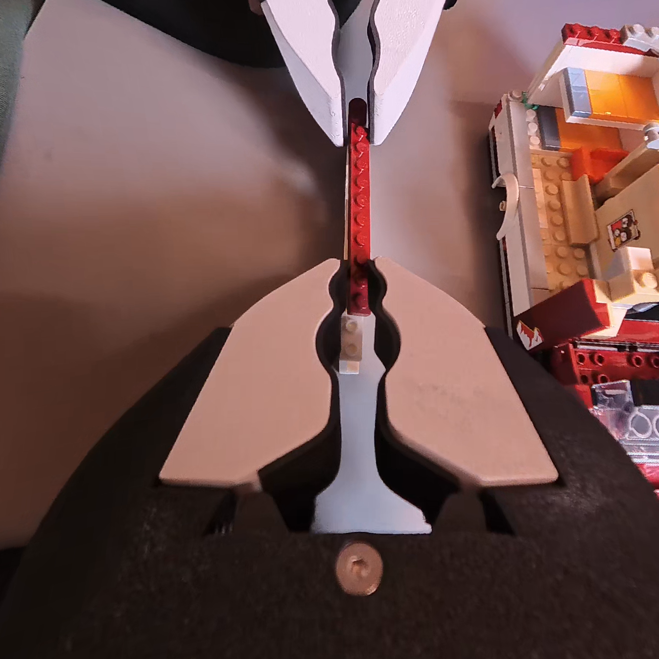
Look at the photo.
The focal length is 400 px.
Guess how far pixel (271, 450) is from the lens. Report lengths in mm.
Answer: 71
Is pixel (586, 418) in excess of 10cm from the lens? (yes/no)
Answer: no
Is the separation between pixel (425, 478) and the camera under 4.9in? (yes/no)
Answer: yes
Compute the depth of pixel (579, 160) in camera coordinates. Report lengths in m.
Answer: 0.170
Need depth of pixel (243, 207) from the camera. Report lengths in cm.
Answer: 18.6
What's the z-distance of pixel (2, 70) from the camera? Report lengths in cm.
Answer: 19.0
